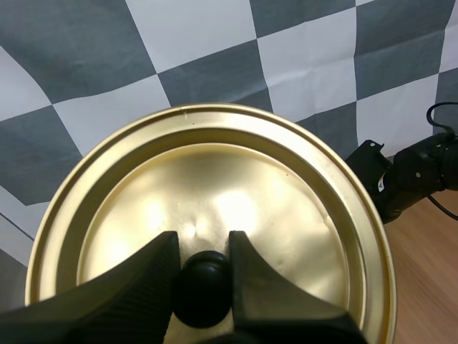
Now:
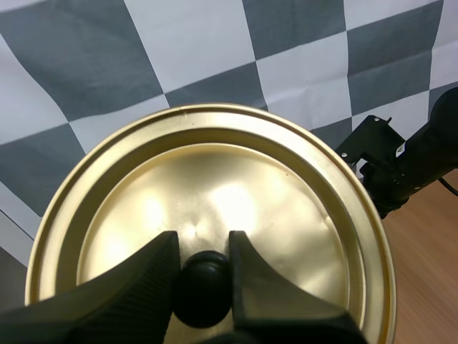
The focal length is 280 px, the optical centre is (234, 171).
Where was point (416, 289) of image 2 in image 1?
[417, 280]
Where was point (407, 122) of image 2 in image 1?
[413, 107]
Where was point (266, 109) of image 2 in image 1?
[267, 93]
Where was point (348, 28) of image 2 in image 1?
[357, 3]
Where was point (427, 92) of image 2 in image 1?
[436, 75]
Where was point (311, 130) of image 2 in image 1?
[313, 117]
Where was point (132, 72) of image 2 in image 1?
[122, 49]
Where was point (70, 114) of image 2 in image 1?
[53, 95]
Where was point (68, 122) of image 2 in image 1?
[51, 104]
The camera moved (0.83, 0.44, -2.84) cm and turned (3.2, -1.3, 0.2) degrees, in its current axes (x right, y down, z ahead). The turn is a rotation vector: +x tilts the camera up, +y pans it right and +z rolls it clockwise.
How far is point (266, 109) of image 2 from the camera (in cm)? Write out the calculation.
In image 1: (267, 93)
Lens distortion: small
Corrected for the turn = (267, 93) rotated by (-3.2, 1.3, -0.2) degrees = (273, 109)
Shift in x = 273 − 266 = 7 px, too small to triangulate
Depth by eye ≈ 50.5 cm
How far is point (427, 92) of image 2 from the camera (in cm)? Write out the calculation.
In image 1: (436, 75)
Lens distortion: small
Corrected for the turn = (436, 75) rotated by (-3.2, 1.3, -0.2) degrees = (442, 90)
Shift in x = 442 − 427 = 15 px
Pixels from centre = 442 − 234 = 208 px
Depth = (focal length × move right − pixels from centre × move ahead) ÷ shift = (280 × 0.83 − 208 × (-2.84)) ÷ 15 = (232.4 − (-590.72)) ÷ 15 = 823.12 ÷ 15 = 54.9 cm
